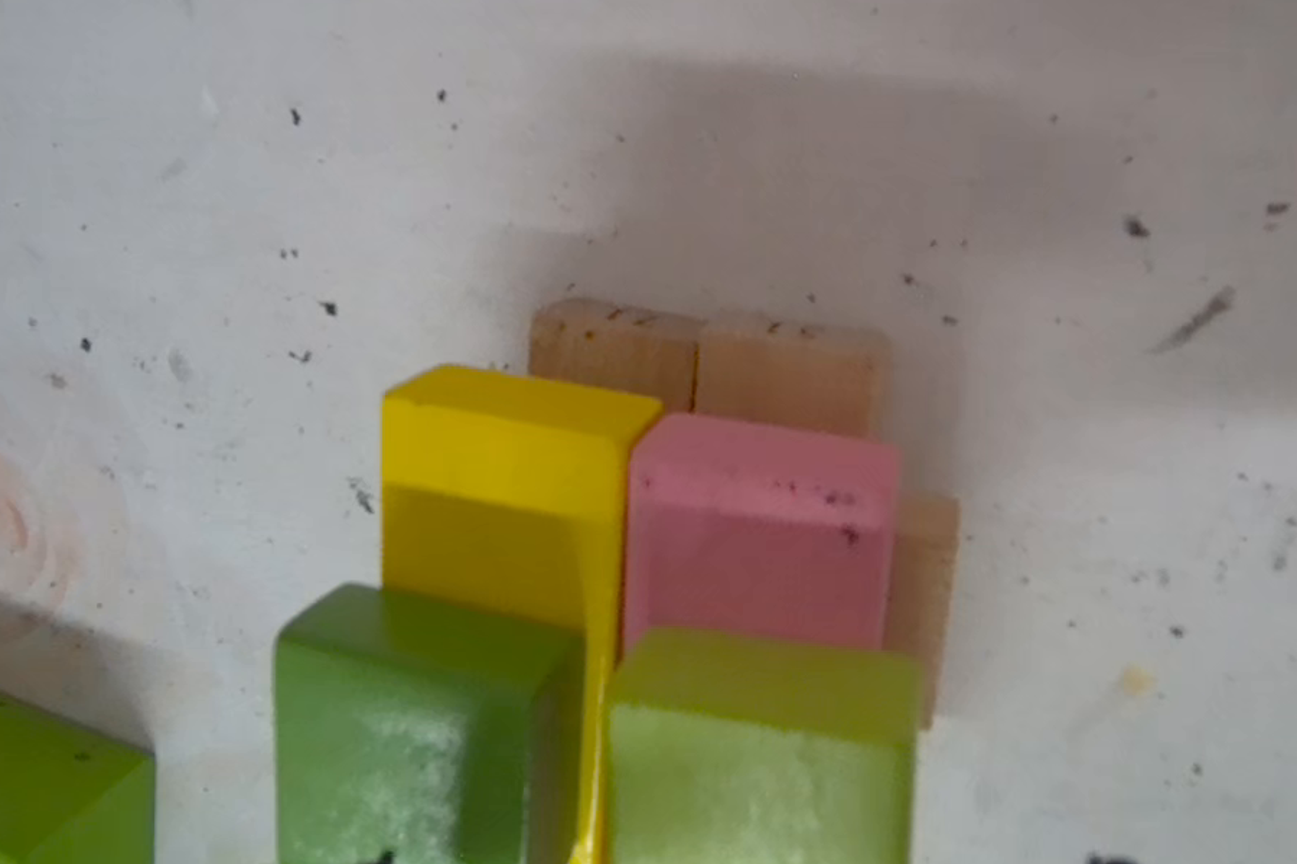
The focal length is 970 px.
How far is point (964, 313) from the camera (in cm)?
13.6
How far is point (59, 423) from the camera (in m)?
0.179
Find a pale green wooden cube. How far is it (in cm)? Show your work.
Position in the image: (759, 828)
Edge pixels: (609, 821), (910, 838)
Apparent span = √((910 - 609)² + (838 - 821)²) = 301 px
Actual span ≈ 2.9 cm
Distance = focal length · actual span / apparent span = 970 · 2.9 / 301 = 9.3 cm
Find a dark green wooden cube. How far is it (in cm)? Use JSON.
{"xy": [417, 752], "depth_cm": 10.0}
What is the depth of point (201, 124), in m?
0.158
